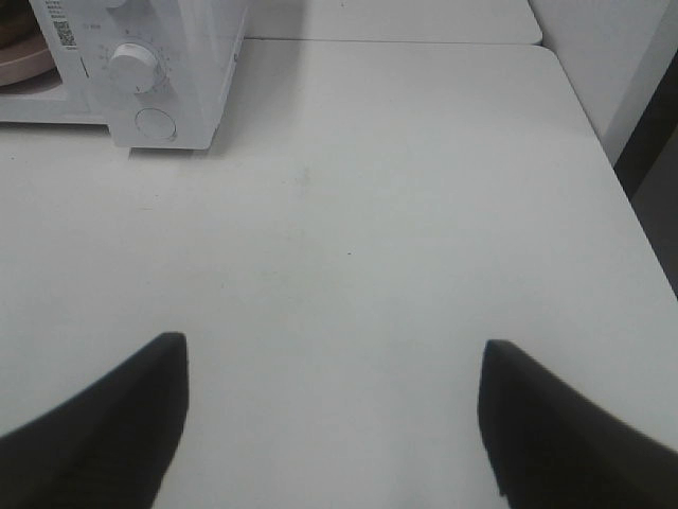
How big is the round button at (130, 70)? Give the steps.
Actual span ≈ 4.0 cm
Edges: (115, 83), (152, 53)
Apparent span = √((152 − 115)² + (83 − 53)²) = 48 px
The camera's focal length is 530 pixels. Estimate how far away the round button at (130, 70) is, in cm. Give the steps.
Depth = focal length × actual span ÷ apparent span = 530 × 4.0 ÷ 48 = 44.2 cm
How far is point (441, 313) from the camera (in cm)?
41.2
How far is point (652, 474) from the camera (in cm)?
7.0
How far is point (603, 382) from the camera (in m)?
0.375
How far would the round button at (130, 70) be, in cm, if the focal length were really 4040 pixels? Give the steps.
Depth = focal length × actual span ÷ apparent span = 4040 × 4.0 ÷ 48 = 336.7 cm
